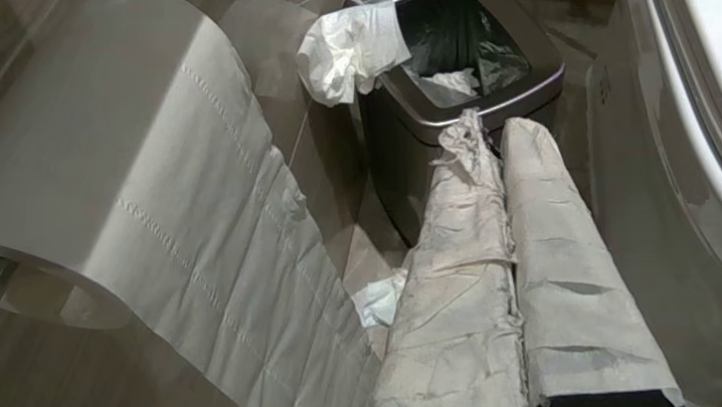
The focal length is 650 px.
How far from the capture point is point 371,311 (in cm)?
81.6

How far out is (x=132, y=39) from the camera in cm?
22.0

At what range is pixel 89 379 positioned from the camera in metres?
0.35

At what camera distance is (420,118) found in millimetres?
605

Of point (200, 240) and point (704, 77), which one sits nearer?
point (200, 240)

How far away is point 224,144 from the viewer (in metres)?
0.25

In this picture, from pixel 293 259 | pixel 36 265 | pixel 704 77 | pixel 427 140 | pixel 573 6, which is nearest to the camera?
pixel 36 265

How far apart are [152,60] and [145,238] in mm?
60

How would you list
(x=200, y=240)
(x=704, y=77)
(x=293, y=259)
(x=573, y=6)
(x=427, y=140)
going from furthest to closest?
(x=573, y=6)
(x=427, y=140)
(x=704, y=77)
(x=293, y=259)
(x=200, y=240)

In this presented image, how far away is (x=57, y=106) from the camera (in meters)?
0.20

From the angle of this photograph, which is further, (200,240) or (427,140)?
(427,140)

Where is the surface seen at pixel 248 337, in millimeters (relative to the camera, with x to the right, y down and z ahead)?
(-47, 57, 286)

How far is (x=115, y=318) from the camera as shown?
0.21 meters

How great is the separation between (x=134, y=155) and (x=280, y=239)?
11.9cm

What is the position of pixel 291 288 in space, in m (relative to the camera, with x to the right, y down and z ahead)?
(-0.033, 0.042, 0.330)

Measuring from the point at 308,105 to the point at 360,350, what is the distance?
11.39 inches

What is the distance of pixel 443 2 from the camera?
73.4 centimetres

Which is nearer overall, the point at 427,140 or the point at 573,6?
the point at 427,140

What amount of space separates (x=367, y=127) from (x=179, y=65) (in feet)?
1.65

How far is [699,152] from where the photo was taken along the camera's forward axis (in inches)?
16.05

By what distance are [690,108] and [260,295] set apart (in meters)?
0.32

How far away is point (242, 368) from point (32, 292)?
105 millimetres

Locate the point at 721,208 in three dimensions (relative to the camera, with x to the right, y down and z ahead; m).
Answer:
(0.230, 0.004, 0.388)
